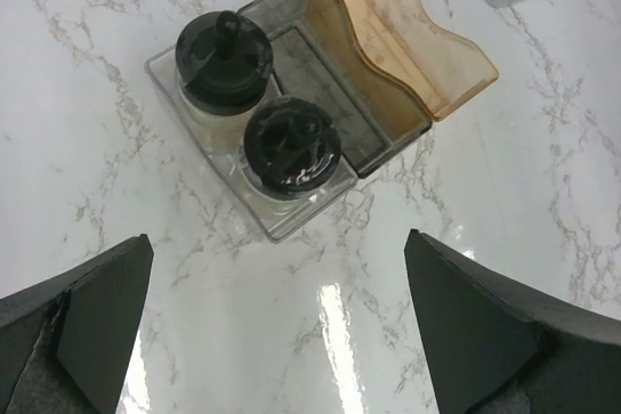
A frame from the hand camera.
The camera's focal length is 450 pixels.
[INFO] measured fingertip distance to the orange bin near column 401, row 23: 35.1cm
[INFO] fingertip distance (the grey bin near column 338, row 75): 29.8cm
